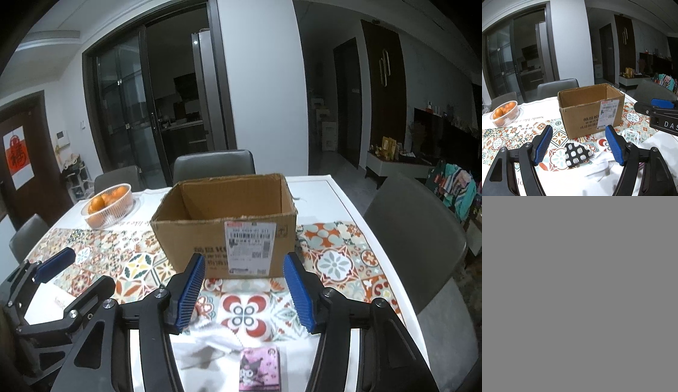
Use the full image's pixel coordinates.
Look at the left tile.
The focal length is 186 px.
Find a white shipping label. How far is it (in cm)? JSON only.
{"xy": [250, 247], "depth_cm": 28.9}
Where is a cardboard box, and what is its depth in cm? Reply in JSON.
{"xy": [223, 229], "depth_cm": 26.9}
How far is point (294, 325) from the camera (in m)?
0.248
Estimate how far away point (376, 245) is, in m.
0.349
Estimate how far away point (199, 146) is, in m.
3.371
